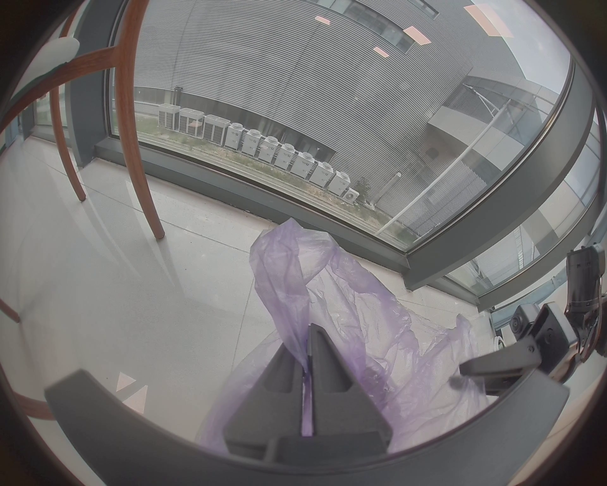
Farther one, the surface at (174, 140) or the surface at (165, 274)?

the surface at (174, 140)

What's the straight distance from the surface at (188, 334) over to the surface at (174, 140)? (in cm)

57 cm

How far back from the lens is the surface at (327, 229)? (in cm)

56 cm

